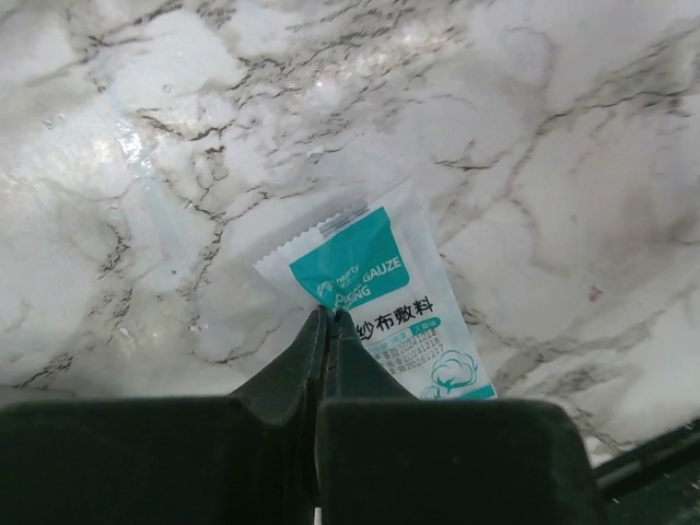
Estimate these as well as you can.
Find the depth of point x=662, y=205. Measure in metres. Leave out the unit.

0.210

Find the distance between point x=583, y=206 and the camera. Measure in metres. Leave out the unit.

0.200

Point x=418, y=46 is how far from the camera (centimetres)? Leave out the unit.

16.5

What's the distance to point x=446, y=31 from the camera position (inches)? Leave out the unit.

6.5

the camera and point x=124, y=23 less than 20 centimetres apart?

Yes

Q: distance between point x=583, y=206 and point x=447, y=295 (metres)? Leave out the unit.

0.096

